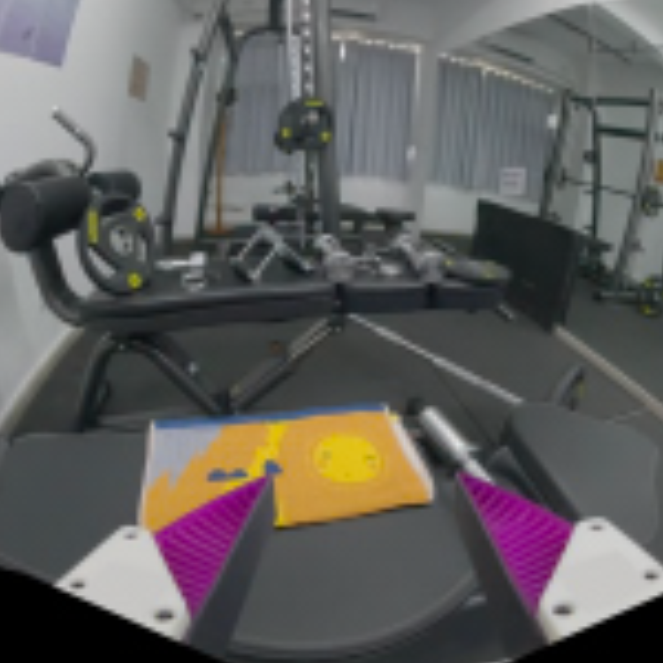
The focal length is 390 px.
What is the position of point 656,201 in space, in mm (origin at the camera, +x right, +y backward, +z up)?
(3104, -2571, 1298)

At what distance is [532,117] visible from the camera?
14.574 ft

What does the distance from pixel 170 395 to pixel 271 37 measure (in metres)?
4.273

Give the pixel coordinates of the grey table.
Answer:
[50,506]

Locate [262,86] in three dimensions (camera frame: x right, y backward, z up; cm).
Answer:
(-87.4, -384.4, 287.7)

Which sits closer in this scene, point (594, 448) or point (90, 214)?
point (594, 448)

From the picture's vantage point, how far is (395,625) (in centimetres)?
28.8

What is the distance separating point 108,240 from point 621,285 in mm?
4194

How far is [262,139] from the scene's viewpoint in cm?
414.3

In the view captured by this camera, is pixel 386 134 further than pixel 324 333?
Yes

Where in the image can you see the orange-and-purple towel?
(280, 475)

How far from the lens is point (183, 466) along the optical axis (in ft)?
1.517

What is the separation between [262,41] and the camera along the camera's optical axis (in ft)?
11.723

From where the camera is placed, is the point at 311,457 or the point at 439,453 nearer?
the point at 311,457

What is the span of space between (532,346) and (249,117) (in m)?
3.914

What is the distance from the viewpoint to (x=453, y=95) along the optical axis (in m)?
4.214

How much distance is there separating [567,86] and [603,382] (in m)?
4.651

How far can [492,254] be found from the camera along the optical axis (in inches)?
114.90

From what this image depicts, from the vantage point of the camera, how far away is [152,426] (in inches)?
20.64
